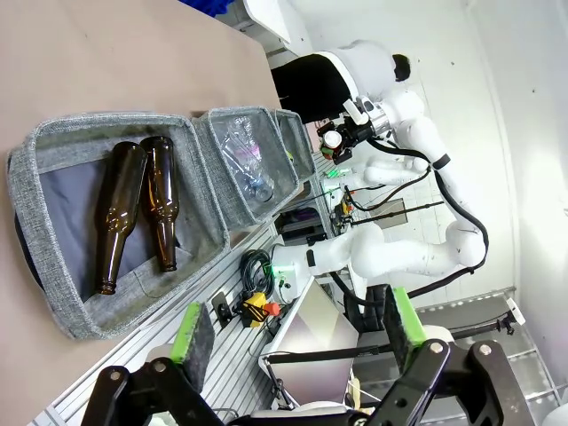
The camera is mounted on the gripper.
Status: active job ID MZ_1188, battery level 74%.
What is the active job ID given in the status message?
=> MZ_1188
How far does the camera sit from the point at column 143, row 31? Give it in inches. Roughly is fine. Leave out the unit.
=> 19
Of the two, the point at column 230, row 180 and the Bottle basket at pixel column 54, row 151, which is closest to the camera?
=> Bottle basket at pixel column 54, row 151
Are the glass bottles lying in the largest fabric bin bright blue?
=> No, the glass bottles in that bin are brown.
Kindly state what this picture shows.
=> The picture shows a robotic workspace with white robot arms, a gripper in the foreground, and grey fabric bins holding bottles and clear plastic items.
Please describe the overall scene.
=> The view is rotated sideways and shows a row of grey fabric bins beside a plain tan surface, with brown glass bottles in the nearest bin and clear plastic items in the next one. White robot arms with black cables stand nearby, and a person is visible in the background. Black gripper fingers with green parts appear at the edge of the view.
